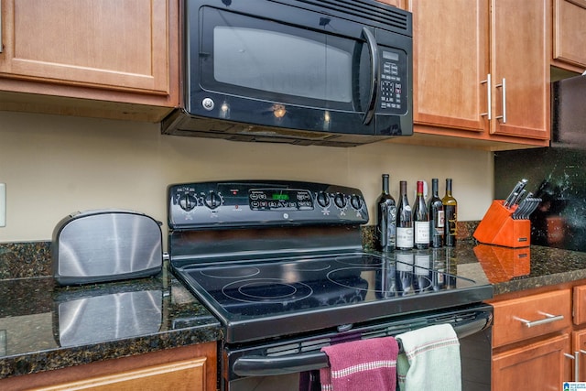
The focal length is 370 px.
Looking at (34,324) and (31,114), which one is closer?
(34,324)

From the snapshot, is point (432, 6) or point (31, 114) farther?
point (432, 6)

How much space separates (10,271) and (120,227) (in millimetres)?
338

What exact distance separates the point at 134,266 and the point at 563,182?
1.73m

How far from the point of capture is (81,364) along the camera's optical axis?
1.99ft

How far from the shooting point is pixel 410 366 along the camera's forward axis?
0.78 metres

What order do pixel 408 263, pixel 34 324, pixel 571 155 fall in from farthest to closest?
pixel 571 155 > pixel 408 263 > pixel 34 324

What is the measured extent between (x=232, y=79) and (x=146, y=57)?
21 centimetres

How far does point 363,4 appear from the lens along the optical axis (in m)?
1.16

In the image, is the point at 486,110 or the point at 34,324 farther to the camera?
the point at 486,110

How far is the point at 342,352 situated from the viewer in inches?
28.4

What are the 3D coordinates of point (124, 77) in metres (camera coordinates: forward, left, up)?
(0.90, 0.41, 0.29)

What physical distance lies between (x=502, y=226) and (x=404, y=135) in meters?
0.77

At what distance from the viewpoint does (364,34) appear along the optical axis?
114cm

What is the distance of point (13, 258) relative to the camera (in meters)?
1.04

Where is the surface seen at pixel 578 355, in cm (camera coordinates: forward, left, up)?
(119, -91, -51)

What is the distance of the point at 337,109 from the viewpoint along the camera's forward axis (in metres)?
1.12

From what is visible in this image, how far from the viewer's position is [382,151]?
1647 mm

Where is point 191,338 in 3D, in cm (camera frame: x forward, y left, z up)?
(67, 18, -26)

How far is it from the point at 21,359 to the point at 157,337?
0.19 meters

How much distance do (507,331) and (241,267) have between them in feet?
2.57

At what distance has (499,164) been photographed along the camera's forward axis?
1.95 m

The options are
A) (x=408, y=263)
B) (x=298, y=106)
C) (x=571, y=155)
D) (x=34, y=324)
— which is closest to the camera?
(x=34, y=324)
